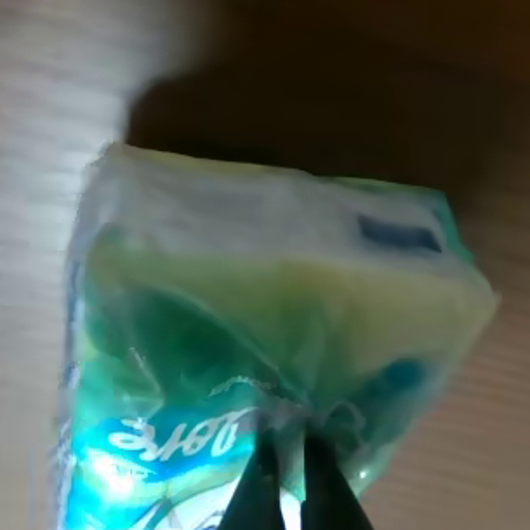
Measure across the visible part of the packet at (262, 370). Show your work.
Actual size ≈ 6.0 cm
Edges: (66, 360), (445, 381)
Apparent size = √((445 − 66)² + (381 − 360)²) = 380 px
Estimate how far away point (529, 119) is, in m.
0.081
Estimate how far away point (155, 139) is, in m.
0.083
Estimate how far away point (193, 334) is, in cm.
8.1
